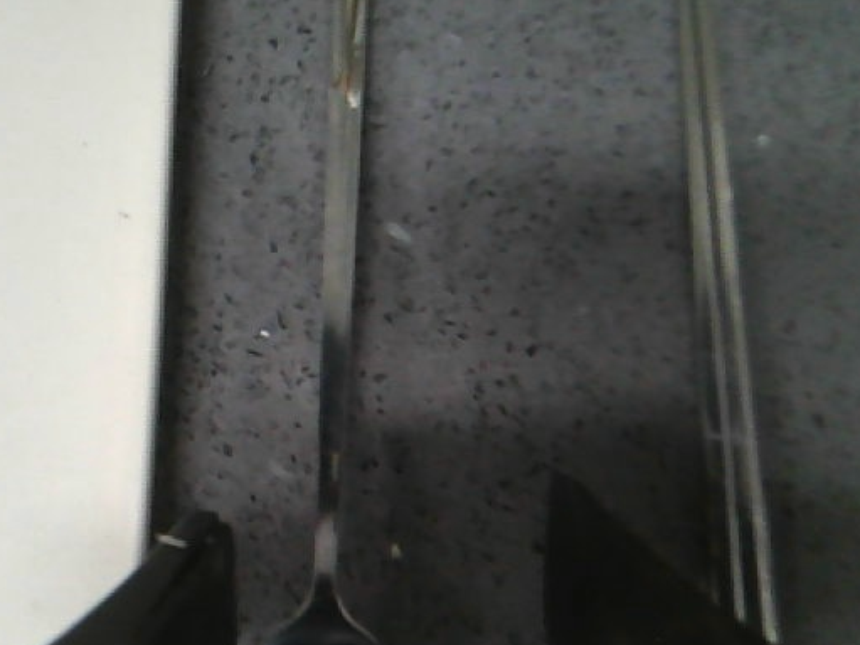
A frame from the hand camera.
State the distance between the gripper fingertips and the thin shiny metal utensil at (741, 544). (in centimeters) 10 centimetres away.
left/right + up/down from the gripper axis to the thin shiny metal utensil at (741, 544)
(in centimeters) The gripper should go 7 centimetres right and 3 centimetres down.
